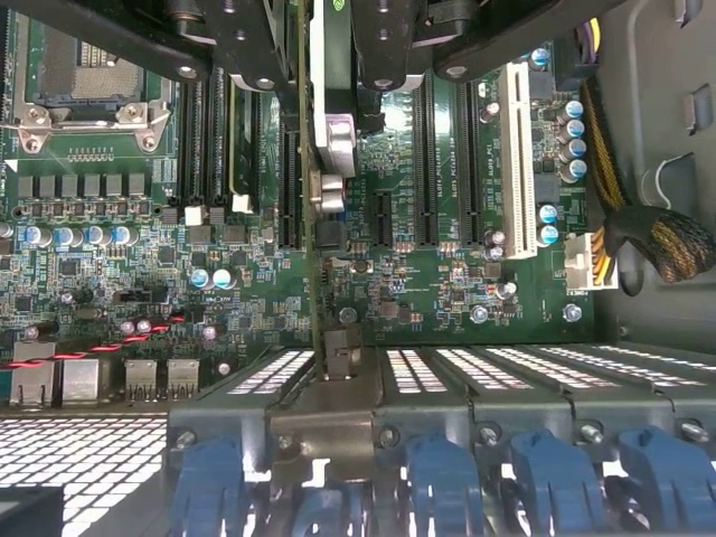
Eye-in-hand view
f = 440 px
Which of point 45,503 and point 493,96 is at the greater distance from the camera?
It would be point 493,96.
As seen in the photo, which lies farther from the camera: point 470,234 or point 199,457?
Point 470,234 is the more distant one.
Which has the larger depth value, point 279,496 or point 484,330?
It would be point 484,330.
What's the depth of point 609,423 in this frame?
Roughly 8.7 centimeters from the viewpoint.
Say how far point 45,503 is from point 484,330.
Roughly 16.6 centimeters in a straight line.
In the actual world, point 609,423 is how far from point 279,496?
It's about 6.6 centimeters.
